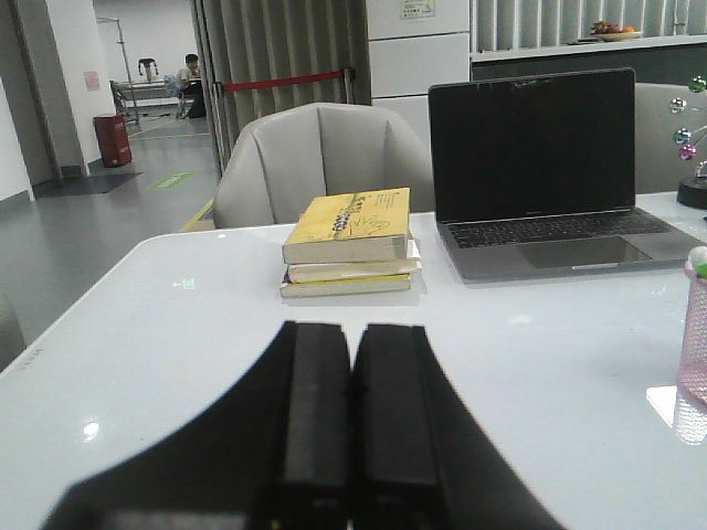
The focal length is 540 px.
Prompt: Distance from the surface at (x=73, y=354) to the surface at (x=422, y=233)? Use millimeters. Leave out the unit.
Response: 488

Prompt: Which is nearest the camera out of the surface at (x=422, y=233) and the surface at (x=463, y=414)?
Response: surface at (x=463, y=414)

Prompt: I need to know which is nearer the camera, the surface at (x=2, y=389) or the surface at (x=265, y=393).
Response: surface at (x=265, y=393)

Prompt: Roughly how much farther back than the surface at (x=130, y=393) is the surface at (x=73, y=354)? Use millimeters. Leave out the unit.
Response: 76

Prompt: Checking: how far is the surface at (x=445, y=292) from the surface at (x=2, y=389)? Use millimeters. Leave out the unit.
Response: 452

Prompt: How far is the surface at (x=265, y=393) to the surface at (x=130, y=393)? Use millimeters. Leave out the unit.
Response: 446

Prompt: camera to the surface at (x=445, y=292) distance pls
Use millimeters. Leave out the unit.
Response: 620

